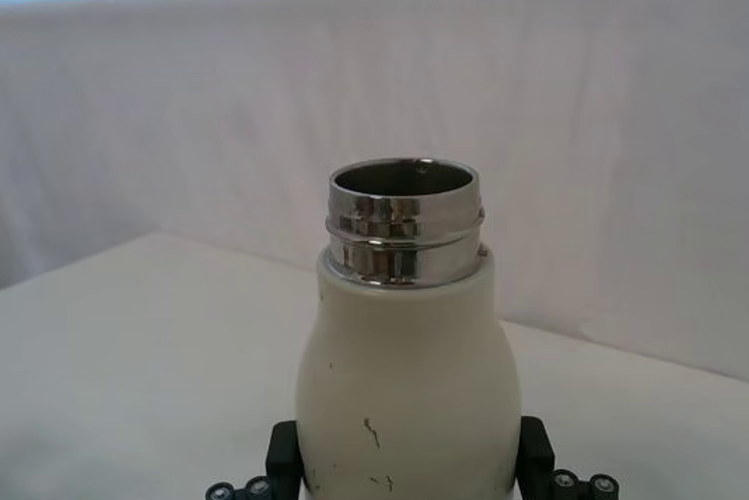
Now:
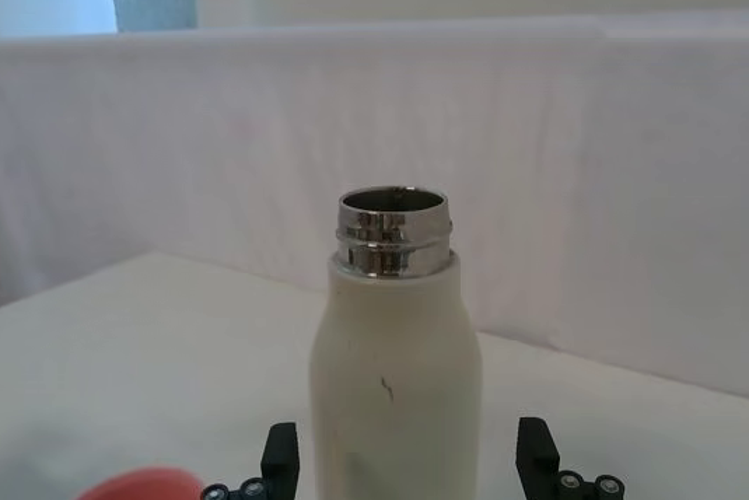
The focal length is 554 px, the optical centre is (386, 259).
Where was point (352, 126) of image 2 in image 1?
[360, 93]
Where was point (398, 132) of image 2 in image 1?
[412, 98]
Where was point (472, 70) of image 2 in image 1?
[497, 25]
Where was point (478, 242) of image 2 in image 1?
[502, 222]
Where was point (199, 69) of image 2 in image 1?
[193, 32]
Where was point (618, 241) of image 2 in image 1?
[664, 221]
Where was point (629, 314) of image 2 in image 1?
[674, 303]
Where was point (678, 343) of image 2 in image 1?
[731, 336]
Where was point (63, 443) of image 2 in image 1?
[44, 450]
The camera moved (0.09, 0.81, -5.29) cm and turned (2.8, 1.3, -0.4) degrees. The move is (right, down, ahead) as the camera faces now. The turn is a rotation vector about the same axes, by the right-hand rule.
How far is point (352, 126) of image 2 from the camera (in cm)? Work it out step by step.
Same point in image 1: (360, 93)
Lens distortion: small
With the camera's turn undone = (360, 93) rotated by (-2.8, -1.3, 0.4) degrees = (349, 122)
Parallax in y = 122 - 126 = -4 px, too small to triangulate
Depth ≈ 56.2 cm
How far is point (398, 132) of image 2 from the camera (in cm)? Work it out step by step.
Same point in image 1: (412, 98)
Lens distortion: small
With the camera's turn undone = (412, 98) rotated by (-2.8, -1.3, 0.4) degrees = (400, 127)
Parallax in y = 127 - 132 = -5 px, too small to triangulate
Depth ≈ 53.7 cm
